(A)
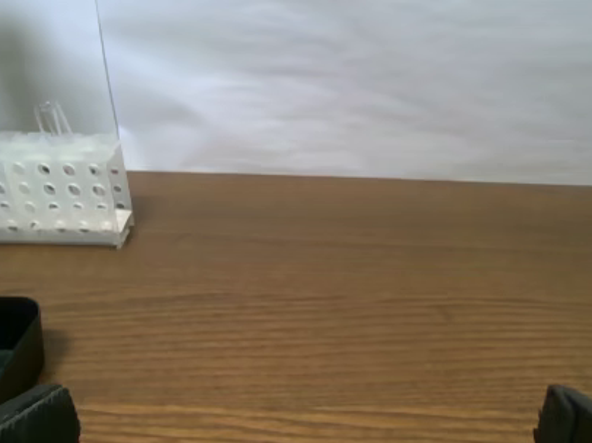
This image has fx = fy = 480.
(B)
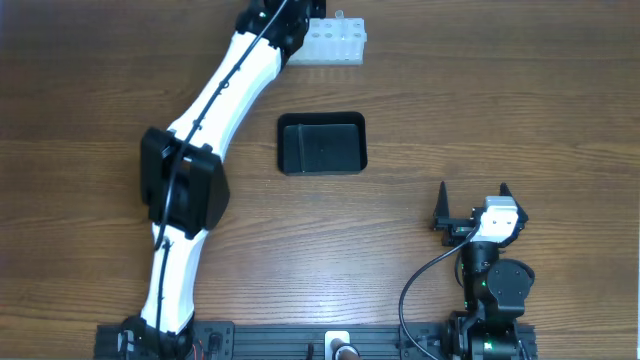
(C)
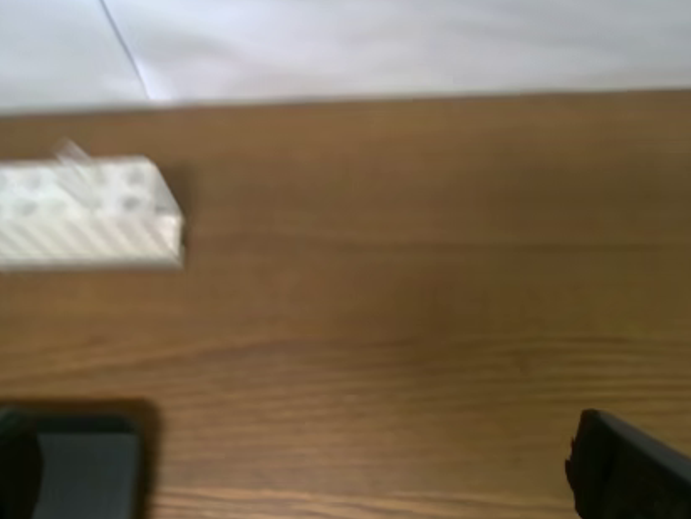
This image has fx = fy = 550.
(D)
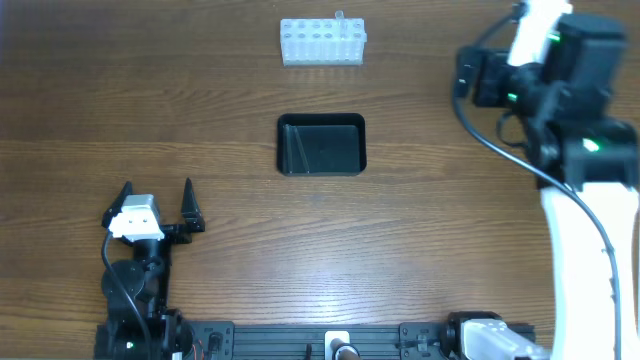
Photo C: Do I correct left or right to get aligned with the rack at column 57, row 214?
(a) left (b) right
a
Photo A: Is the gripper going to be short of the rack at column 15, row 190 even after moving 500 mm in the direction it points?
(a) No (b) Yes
a
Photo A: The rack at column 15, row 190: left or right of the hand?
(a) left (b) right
a
